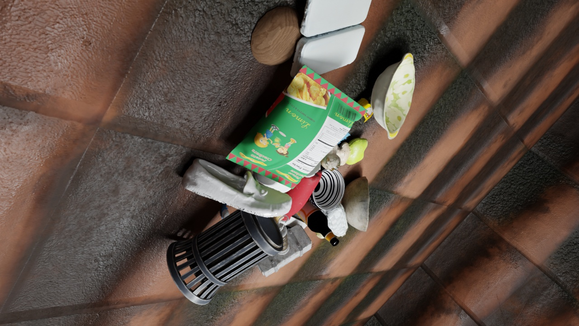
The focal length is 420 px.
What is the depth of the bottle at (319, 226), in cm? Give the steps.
Endpoints: (301, 208), (339, 242)
Real size ≈ 14.4 cm
Size in the image = √((339 − 301)² + (242 − 208)²) = 51 px
Distance = focal length × real size ÷ size in the image = 420 × 14.4 ÷ 51 = 118.6 cm
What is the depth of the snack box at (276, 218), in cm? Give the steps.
Endpoints: (245, 175), (278, 222)
Real size ≈ 14.9 cm
Size in the image = √((278 − 245)² + (222 − 175)²) = 57 px
Distance = focal length × real size ÷ size in the image = 420 × 14.9 ÷ 57 = 109.8 cm
